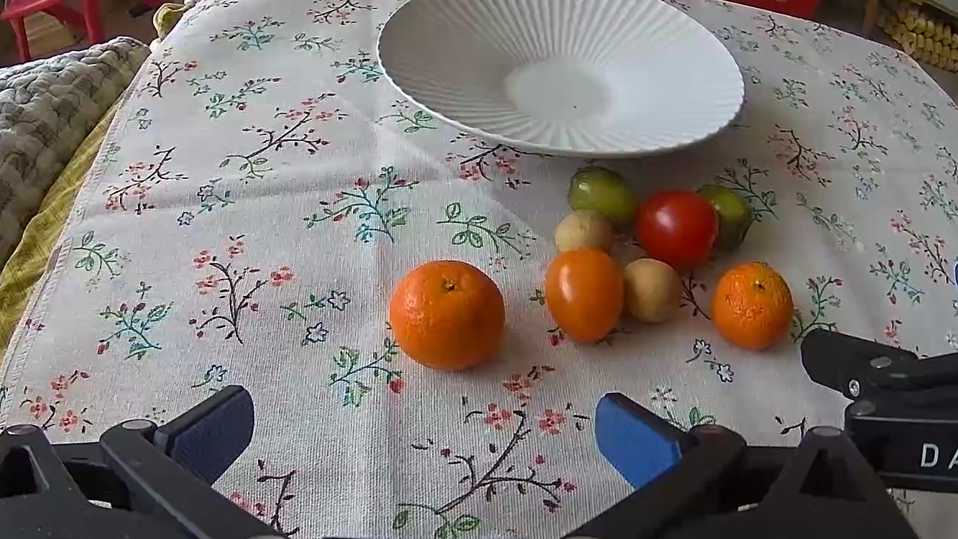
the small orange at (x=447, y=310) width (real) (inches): 1.6
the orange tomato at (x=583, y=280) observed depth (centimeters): 19.8
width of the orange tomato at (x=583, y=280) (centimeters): 3.0
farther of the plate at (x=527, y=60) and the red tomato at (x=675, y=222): plate
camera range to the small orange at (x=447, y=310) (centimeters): 18.4
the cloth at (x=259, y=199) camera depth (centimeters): 26.6
